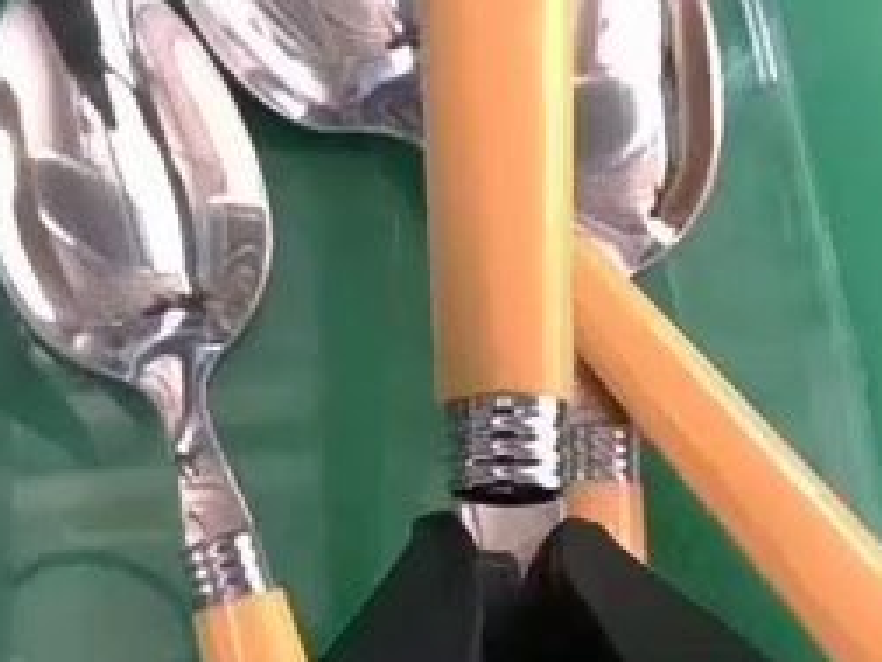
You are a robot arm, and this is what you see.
Compared with the orange-handled spoon seen at (491, 82), does the ribbed metal collar seen at (509, 446) have more room between it and the photo's top edge? -> Yes
Treating the image as a 2D array with row 0 at the bottom, is the ribbed metal collar seen at (509, 446) in a lower-numbered row than the orange-handled spoon seen at (491, 82)? -> Yes
